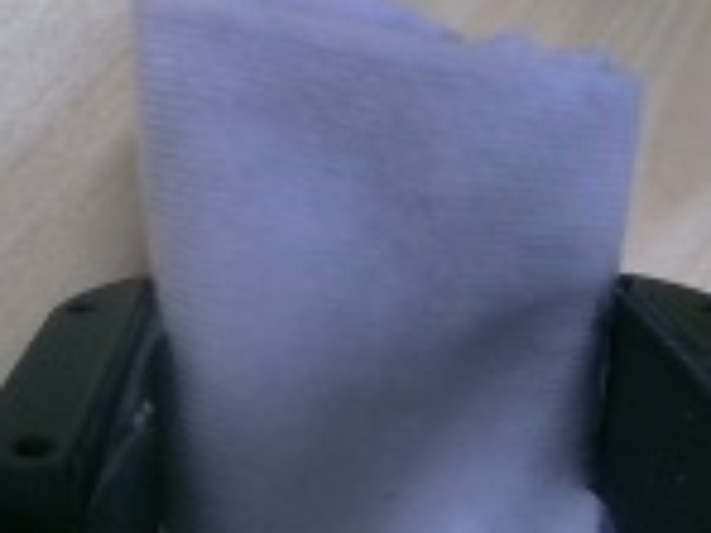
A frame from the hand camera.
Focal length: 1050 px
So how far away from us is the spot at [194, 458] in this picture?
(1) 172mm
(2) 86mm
(2) 86mm
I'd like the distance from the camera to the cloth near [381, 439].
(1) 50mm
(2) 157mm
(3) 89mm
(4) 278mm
(3) 89mm
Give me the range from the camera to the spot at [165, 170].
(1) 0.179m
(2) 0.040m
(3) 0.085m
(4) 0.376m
(3) 0.085m
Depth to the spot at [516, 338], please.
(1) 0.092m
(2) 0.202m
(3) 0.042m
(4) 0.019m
(1) 0.092m
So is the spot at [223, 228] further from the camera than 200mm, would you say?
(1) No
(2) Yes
(1) No
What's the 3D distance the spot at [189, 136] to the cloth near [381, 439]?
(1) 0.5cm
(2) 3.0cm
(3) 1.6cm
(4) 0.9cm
(2) 3.0cm
